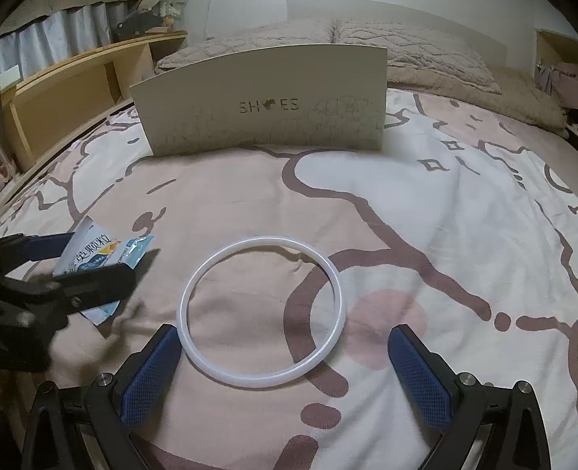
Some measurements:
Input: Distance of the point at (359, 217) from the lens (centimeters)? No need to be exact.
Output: 15 centimeters
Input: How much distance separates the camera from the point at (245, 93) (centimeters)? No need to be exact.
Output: 23 centimeters
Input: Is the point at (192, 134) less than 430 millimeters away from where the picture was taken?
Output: yes
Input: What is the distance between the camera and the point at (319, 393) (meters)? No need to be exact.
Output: 0.08 meters
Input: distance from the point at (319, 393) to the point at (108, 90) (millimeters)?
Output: 1398 millimeters
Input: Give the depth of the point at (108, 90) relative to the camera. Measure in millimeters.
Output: 802 millimeters
